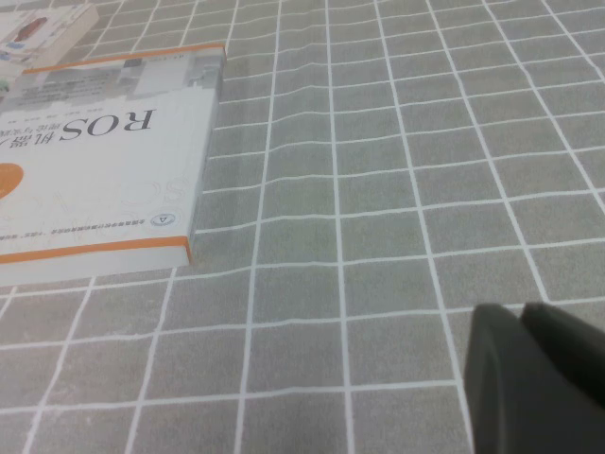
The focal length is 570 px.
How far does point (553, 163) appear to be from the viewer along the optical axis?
322 millimetres

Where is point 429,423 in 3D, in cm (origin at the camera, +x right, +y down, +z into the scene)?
(5.2, 7.4, 22.4)

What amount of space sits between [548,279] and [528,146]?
105 mm

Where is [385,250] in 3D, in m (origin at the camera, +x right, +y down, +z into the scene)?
(0.047, 0.009, 0.297)

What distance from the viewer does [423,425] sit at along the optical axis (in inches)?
8.80

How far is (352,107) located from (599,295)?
0.702 ft

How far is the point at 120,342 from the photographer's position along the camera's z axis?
11.24 inches

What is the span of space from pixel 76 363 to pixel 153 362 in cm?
4.1

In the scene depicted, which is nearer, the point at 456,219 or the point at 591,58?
the point at 456,219

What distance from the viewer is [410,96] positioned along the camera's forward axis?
40.0 cm

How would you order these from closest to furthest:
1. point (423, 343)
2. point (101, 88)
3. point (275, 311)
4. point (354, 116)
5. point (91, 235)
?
1. point (423, 343)
2. point (275, 311)
3. point (91, 235)
4. point (354, 116)
5. point (101, 88)

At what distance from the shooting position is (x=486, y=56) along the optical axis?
0.42 metres

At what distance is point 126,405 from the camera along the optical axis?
0.845 ft

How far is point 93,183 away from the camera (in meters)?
0.35

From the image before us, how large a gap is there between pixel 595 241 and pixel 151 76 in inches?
13.08

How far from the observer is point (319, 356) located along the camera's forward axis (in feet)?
0.84

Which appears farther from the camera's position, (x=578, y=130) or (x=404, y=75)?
(x=404, y=75)

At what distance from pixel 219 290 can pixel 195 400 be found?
0.06m

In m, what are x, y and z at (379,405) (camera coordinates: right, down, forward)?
(0.034, 0.070, 0.234)

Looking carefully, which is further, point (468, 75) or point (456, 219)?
point (468, 75)

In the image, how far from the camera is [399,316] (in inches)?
10.41

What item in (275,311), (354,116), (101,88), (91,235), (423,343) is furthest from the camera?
(101,88)

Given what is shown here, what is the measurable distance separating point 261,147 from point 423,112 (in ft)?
0.36
